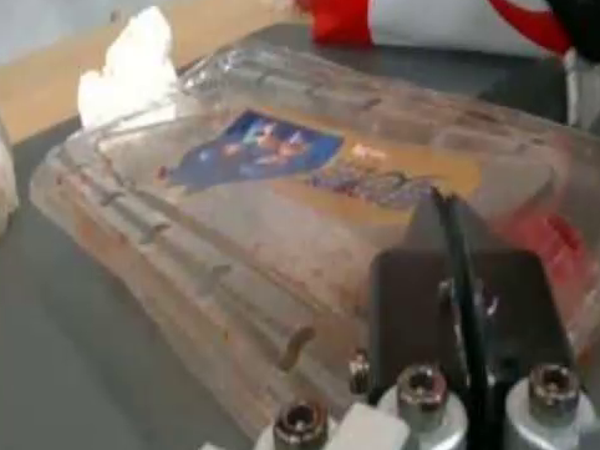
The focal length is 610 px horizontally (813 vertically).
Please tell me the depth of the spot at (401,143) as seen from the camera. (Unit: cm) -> 25.1
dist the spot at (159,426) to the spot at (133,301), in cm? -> 6.9
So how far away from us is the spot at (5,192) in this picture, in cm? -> 30.7
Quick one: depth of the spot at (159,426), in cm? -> 17.7
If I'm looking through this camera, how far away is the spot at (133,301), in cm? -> 23.8
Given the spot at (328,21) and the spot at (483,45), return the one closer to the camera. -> spot at (483,45)
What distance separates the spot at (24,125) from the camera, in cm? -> 42.9
